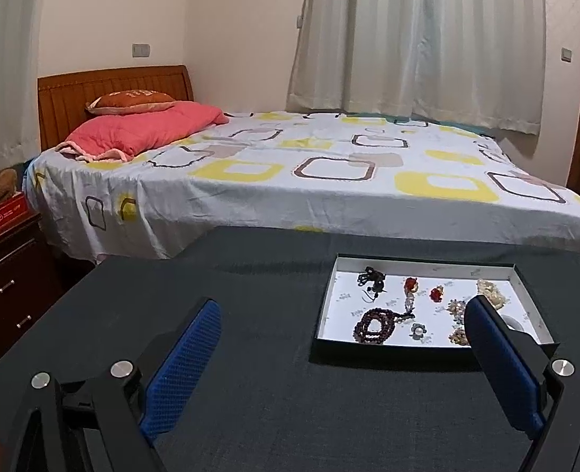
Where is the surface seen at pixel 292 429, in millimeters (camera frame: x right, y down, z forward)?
(-5, 203, 300)

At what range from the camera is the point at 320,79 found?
1.87m

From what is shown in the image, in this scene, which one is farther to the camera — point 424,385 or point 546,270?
point 546,270

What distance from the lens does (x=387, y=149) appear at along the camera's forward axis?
1.13 metres

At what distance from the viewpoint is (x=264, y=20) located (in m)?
1.85

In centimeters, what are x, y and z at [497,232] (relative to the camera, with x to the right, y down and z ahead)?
(46.6, -0.2, 63.1)

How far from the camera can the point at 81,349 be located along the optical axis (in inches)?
15.30

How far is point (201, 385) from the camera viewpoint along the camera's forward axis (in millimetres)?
355

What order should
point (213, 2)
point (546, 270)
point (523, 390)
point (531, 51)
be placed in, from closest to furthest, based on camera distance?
point (523, 390), point (546, 270), point (531, 51), point (213, 2)

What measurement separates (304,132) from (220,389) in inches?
50.14

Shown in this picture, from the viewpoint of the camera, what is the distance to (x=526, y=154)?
5.644ft

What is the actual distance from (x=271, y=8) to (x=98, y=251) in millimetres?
1830

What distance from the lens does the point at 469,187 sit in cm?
72.8

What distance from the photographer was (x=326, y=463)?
26.1cm

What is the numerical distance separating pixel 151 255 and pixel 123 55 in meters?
1.42

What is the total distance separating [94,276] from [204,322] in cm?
57.4

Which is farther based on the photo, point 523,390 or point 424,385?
point 424,385

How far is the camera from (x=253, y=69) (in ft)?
6.63

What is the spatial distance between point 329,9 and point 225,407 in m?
2.08

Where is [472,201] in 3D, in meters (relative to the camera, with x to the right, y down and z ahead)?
(0.405, -0.075, 0.645)

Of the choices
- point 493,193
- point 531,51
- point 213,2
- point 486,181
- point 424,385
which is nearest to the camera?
point 424,385

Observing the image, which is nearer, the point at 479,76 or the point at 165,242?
the point at 165,242

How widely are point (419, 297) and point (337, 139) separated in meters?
0.95
